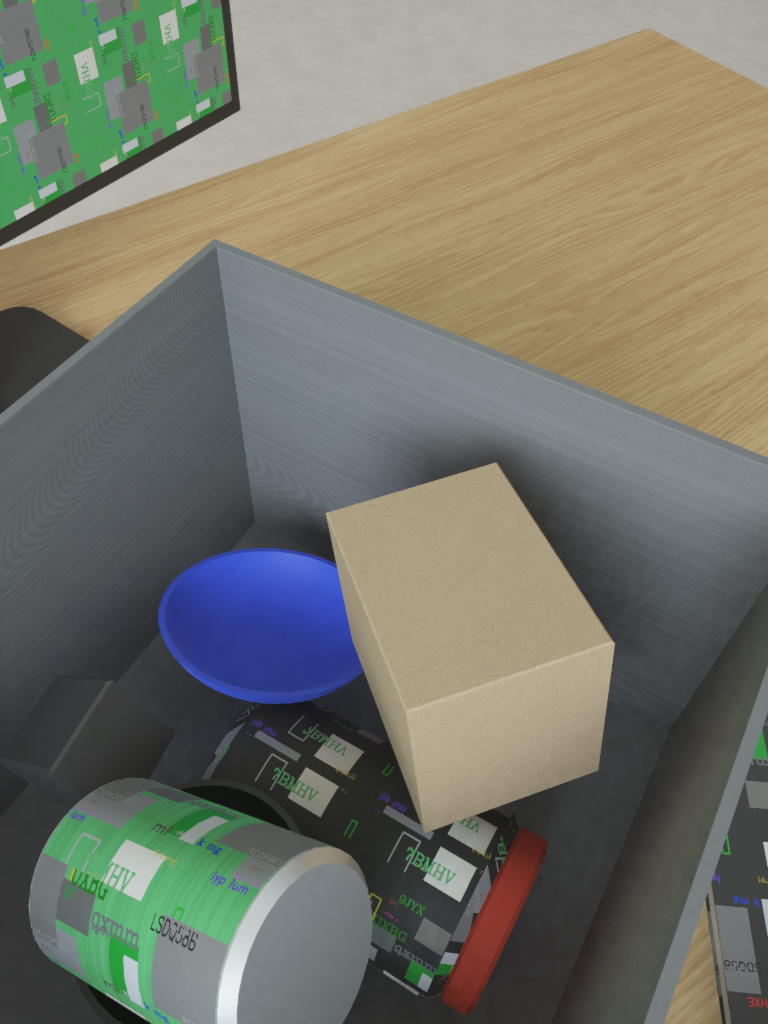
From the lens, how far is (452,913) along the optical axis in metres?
0.36

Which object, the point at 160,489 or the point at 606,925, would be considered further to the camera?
the point at 160,489

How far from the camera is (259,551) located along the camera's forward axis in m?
0.48

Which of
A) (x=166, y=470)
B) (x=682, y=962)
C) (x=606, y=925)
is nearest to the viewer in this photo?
(x=682, y=962)

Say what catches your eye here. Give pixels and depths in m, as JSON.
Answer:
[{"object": "bowl", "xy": [261, 625], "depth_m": 0.464}, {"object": "jar", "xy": [409, 872], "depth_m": 0.371}]

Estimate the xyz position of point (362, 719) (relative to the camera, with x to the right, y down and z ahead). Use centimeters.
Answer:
(-1.2, 11.9, 50.7)

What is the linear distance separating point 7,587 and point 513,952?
29.8 cm

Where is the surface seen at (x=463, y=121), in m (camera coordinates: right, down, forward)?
(0.085, -0.416, 0.939)

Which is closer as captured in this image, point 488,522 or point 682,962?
point 682,962

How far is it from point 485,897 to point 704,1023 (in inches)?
5.75

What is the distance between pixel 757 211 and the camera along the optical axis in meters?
0.85

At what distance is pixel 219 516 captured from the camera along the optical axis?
54.5 cm

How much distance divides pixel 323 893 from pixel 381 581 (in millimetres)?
111

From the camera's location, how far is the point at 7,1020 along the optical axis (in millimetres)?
409

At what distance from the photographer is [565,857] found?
462 millimetres

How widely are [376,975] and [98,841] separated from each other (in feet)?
0.59

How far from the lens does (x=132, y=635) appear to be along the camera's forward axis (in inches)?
20.11

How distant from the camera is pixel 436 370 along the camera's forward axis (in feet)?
1.33
